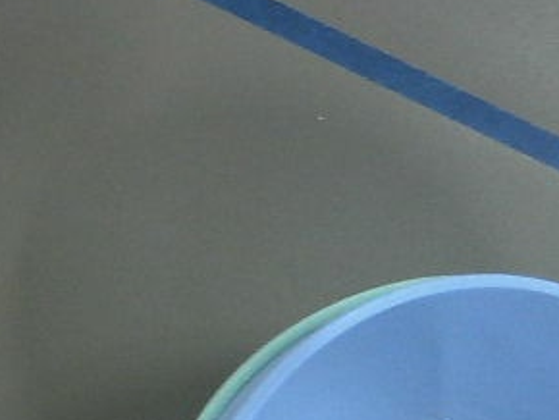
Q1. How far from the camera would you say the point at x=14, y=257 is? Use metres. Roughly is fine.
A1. about 0.25 m

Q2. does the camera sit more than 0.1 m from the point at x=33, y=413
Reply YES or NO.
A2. YES

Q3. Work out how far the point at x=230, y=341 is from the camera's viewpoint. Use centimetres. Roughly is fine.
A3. about 27 cm

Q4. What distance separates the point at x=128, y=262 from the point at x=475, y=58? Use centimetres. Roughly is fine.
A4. about 12 cm

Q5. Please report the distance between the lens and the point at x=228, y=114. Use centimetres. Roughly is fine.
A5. about 27 cm

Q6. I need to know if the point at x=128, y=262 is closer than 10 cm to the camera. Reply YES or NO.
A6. NO

